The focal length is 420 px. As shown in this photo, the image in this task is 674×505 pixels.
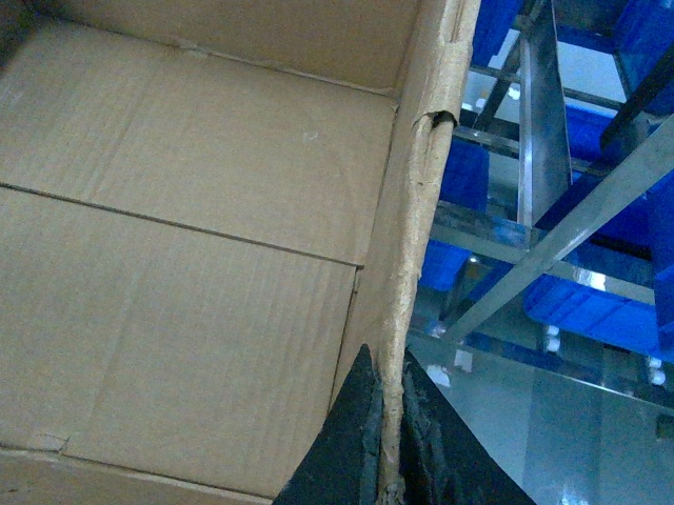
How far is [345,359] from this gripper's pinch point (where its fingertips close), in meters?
0.13

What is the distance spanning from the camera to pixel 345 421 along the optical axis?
72 millimetres

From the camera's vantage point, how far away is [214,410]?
234 mm

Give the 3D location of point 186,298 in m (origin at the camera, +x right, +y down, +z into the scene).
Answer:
(-0.095, 0.022, 0.254)

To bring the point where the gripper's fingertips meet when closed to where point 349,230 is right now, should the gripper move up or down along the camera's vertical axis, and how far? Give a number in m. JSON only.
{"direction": "up", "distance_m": 0.043}

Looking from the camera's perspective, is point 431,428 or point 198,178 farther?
point 198,178

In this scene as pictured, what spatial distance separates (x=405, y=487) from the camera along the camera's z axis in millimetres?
77

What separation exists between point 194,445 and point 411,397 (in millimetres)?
191

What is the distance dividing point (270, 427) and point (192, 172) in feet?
0.56

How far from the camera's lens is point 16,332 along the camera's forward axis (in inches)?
9.38

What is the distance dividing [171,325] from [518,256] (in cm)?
37.5

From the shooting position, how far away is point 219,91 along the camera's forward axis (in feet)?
1.02

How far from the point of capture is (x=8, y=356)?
0.23 meters

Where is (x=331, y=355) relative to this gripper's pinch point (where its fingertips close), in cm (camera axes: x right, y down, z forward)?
(-1.7, 3.2, 14.7)

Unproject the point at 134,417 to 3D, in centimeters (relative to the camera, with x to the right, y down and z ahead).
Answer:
(-11.5, 8.5, 22.9)

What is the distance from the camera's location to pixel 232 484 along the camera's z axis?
0.22 metres

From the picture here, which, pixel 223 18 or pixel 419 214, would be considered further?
pixel 223 18

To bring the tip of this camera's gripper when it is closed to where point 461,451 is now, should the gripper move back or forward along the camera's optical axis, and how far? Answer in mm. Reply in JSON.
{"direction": "back", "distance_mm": 34}

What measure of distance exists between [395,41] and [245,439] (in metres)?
0.26

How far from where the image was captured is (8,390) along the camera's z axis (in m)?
0.23

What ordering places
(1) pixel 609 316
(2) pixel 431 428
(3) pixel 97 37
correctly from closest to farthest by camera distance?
(2) pixel 431 428 < (3) pixel 97 37 < (1) pixel 609 316

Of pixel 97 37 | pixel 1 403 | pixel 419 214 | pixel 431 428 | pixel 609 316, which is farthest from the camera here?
pixel 609 316

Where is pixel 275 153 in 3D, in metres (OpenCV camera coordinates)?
(-0.049, -0.076, 0.295)

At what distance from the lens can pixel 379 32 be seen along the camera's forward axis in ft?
0.91

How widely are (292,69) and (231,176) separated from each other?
10.1cm

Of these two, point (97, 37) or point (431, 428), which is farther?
point (97, 37)

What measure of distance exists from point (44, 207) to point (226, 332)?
14.3cm
